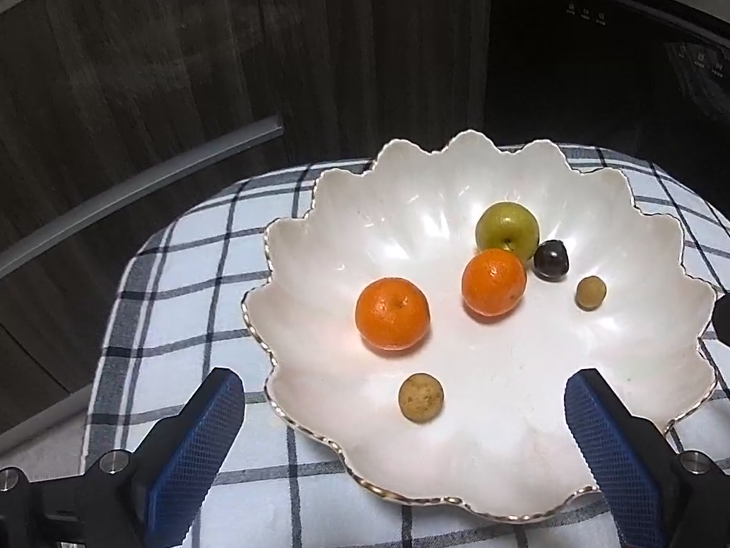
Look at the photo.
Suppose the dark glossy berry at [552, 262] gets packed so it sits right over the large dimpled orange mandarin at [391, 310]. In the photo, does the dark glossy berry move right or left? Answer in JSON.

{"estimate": "left"}

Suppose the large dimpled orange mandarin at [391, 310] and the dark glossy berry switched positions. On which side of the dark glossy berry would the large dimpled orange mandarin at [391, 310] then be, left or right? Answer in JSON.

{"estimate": "right"}

